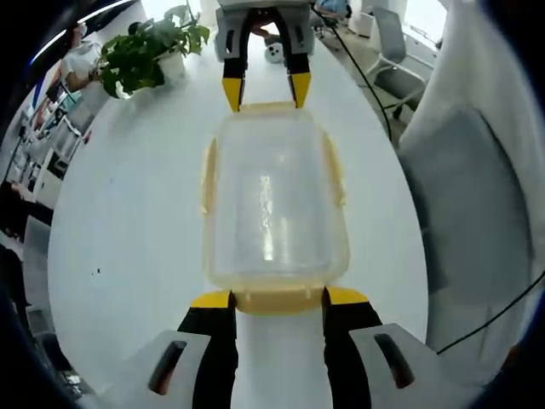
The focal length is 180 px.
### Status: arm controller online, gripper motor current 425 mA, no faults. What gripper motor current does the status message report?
The reported gripper motor current is 425 mA.

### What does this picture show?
Black and yellow gripper fingers are positioned around a clear rectangular container on a white table in an office-like room.

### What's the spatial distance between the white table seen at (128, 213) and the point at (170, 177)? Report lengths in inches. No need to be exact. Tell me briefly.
Best guess: 5in.

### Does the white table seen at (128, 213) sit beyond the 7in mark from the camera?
Yes.

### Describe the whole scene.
A wide-angle view looks along a white table, with a see-through container in the middle and gripper fingers with yellow parts at both ends of it. A leafy green plant in a white pot stands near the far left side of the table. Grey chairs are on the right, and people and desks can be seen in the background on the left.

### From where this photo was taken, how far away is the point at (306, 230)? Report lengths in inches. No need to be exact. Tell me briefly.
Roughly 7in.

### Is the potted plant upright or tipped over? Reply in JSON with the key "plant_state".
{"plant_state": "upright"}

